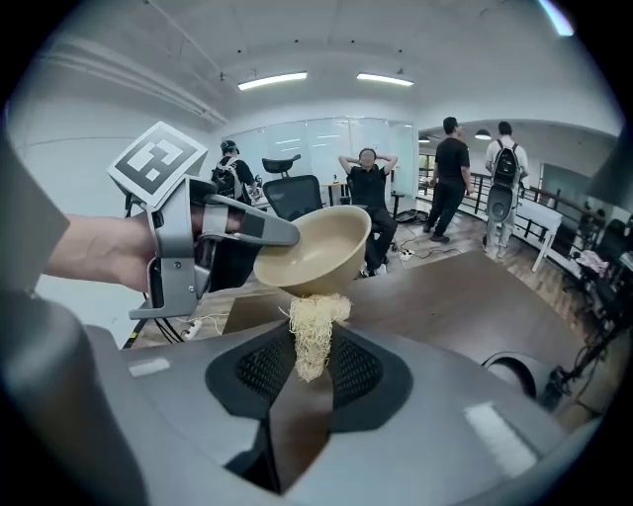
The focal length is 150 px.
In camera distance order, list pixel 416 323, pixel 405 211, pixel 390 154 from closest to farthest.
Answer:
pixel 416 323 → pixel 405 211 → pixel 390 154

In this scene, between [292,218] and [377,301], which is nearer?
[377,301]

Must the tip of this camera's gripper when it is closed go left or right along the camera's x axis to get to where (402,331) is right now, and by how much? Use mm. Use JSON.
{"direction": "right", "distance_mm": 160}

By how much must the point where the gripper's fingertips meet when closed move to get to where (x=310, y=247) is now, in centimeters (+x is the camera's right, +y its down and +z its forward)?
(0.0, -5.4, 8.2)

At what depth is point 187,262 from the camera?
98 mm

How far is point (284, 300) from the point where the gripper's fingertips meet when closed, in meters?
0.239

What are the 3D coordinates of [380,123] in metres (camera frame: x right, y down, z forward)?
(1.605, -3.105, 2.860)

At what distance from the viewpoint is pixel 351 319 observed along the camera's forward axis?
0.264 m

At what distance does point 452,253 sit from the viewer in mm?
1475

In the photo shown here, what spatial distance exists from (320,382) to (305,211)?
3.774 ft

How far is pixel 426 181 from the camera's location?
146.20 inches

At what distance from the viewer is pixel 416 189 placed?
3581mm

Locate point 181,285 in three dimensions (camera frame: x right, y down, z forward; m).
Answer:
(-0.108, 0.030, 0.095)

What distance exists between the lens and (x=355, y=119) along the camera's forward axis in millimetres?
2808

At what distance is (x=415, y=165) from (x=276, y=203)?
424.6cm

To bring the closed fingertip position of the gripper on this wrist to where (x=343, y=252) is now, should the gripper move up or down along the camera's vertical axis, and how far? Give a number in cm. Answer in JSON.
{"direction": "up", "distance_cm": 4.9}

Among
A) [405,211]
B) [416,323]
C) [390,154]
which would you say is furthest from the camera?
[390,154]

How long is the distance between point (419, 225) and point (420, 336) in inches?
104.94

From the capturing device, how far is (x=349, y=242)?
16.8 cm

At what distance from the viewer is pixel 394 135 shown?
3034 mm

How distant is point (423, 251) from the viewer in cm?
161.9

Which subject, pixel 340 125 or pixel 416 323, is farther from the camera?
pixel 340 125

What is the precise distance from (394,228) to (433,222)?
1.315m

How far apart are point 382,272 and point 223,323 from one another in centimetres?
151.6

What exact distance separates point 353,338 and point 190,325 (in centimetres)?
167.4

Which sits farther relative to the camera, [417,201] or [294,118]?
[417,201]

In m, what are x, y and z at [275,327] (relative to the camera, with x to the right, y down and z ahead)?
(-0.025, 0.049, 0.085)
